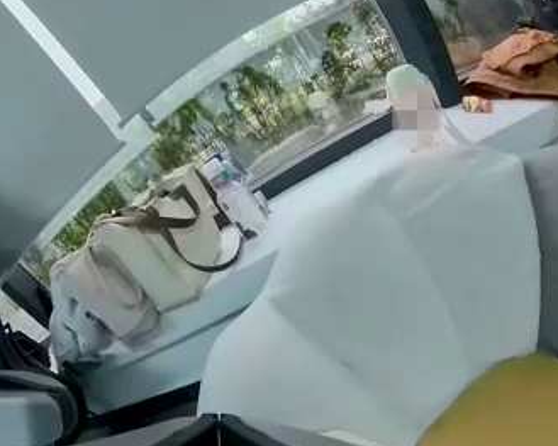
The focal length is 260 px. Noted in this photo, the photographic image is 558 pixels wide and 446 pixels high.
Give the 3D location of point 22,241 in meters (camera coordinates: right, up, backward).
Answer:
(-0.823, -0.009, -0.586)

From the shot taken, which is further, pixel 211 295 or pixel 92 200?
pixel 92 200

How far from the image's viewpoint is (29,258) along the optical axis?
2.666 feet

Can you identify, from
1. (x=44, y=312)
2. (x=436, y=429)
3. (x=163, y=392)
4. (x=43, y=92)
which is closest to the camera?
(x=436, y=429)

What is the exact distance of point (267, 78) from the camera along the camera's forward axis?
972 mm

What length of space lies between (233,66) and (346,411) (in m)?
1.050

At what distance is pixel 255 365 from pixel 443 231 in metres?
0.350

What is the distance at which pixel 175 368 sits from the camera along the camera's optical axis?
25.12 inches

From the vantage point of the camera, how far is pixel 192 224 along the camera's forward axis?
56.9 cm

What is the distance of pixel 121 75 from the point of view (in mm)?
530

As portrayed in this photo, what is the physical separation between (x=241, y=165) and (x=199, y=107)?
272 mm

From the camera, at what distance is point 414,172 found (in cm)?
42.8

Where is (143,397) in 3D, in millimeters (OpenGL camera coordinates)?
(-463, -604, -670)

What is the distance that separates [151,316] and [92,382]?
47.0 centimetres

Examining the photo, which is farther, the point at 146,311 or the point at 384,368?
the point at 146,311

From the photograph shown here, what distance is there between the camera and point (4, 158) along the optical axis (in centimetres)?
50.0

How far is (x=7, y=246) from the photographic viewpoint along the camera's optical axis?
575 mm

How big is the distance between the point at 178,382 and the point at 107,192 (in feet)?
2.711

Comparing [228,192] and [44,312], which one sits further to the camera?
[44,312]

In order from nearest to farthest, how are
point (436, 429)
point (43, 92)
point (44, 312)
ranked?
point (436, 429), point (43, 92), point (44, 312)

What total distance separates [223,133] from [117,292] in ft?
2.453

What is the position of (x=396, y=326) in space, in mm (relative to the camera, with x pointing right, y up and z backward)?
(182, -146, -362)

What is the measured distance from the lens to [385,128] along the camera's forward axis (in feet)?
2.591
